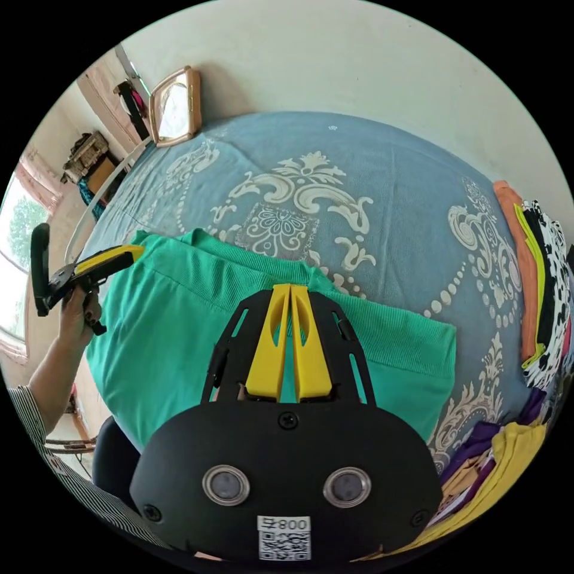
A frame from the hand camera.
**What's the camera's distance to point (195, 300)? A rough figure will do.**
0.22 m

**How far away does point (412, 186) sit from the point where this was shot? A rough figure will do.**
0.23 m

**Tell me if point (307, 200) is nearer to the camera than 0.3 m.**
yep

**What's the distance between point (178, 372) and point (286, 205)? A rough figure will do.**
0.31 m

**How far is it from point (166, 236) over to point (412, 186)? A rough figure will do.**
0.51 m

